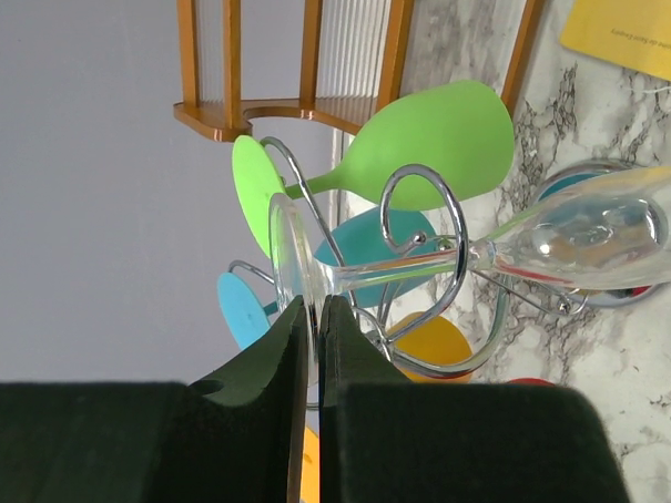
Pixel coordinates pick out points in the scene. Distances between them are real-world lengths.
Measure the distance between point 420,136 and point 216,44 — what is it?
242 millimetres

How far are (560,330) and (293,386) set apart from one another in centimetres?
48.7

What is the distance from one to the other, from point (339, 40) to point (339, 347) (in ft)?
1.758

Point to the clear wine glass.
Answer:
[602,240]

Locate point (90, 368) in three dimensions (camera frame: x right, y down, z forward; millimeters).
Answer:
(-341, 163, 602)

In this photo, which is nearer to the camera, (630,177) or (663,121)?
(630,177)

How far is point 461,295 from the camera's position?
1.911ft

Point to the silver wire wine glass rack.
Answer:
(423,170)

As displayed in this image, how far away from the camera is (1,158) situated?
465 millimetres

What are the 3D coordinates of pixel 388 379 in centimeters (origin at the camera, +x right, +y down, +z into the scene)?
(1.0, 2.3, 7.8)

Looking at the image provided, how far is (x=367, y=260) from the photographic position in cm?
33.6

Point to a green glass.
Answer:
[435,140]

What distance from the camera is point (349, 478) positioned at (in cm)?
2.9

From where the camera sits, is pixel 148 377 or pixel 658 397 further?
pixel 148 377

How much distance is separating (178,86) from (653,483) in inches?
27.59

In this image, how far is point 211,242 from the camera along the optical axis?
0.655 meters

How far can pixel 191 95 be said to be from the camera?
0.407 metres

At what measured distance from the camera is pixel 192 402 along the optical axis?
0.113 ft

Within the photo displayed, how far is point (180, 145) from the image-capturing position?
1.894 feet

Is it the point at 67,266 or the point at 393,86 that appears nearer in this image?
the point at 393,86
